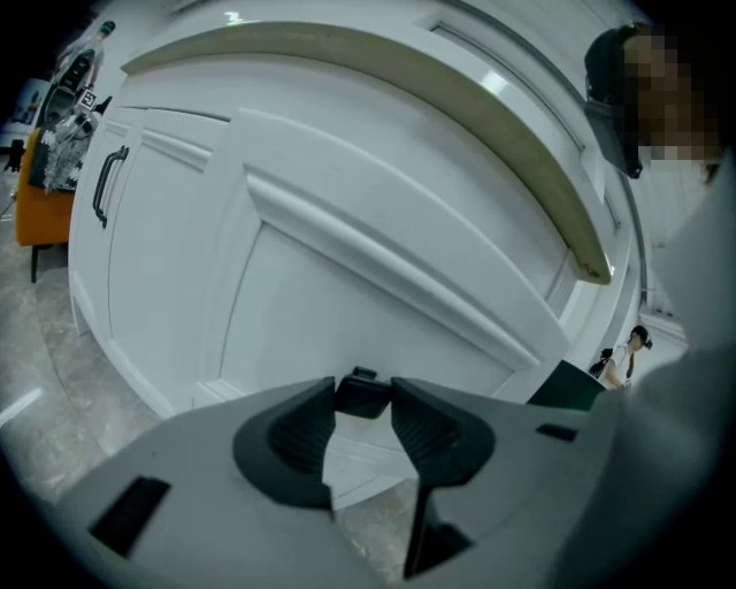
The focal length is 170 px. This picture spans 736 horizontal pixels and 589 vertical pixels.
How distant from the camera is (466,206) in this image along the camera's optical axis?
11.7 centimetres

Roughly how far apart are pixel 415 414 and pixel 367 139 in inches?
6.99

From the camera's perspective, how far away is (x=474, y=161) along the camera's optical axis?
0.344 ft

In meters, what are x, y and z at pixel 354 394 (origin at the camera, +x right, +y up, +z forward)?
(-0.008, -0.059, 0.096)

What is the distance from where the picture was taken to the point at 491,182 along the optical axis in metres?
0.109

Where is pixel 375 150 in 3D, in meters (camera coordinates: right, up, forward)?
(0.005, 0.107, 0.106)

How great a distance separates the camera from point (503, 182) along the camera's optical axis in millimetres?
108

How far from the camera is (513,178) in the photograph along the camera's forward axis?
0.347ft

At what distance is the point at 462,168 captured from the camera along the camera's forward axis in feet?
0.354

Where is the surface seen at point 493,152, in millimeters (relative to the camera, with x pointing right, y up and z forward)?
(102, 117, 99)

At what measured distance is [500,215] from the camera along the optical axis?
11.8 centimetres

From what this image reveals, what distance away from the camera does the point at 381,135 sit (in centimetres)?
10.2

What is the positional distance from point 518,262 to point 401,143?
0.141 m

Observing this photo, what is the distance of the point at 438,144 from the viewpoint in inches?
4.04
